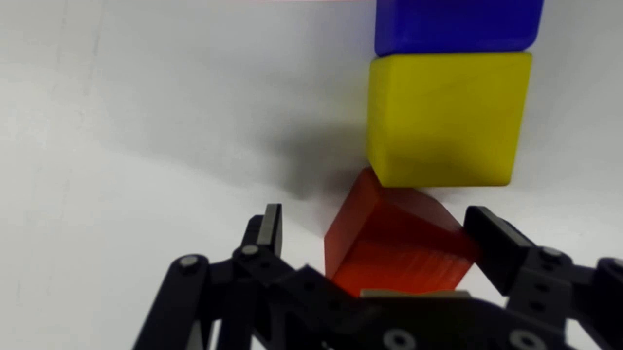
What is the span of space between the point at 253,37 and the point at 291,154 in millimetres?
62

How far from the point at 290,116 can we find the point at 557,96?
0.438 feet

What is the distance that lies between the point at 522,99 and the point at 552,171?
0.272 feet

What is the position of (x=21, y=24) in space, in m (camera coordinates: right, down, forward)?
(-0.142, -0.075, 0.166)

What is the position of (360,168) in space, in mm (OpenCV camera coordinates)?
(29, -3, 180)

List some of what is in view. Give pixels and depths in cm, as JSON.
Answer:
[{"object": "yellow cube", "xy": [453, 116], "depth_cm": 12.2}, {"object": "red cube", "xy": [404, 252], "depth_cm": 13.8}]

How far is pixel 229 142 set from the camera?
0.587 ft

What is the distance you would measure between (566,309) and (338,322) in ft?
0.188

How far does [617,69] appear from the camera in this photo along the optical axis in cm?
16.1

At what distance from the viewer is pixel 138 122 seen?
0.178 metres

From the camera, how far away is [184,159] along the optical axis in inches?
7.20

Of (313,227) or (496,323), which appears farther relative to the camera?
(313,227)

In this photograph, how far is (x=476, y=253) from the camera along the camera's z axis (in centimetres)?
13.9

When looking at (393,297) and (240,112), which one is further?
(240,112)

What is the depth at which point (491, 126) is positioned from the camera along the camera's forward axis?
0.122 metres

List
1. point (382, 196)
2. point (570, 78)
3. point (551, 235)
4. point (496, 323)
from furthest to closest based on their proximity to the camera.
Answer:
point (551, 235) → point (570, 78) → point (382, 196) → point (496, 323)

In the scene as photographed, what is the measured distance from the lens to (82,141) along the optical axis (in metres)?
0.182

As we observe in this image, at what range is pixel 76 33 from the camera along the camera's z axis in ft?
0.545
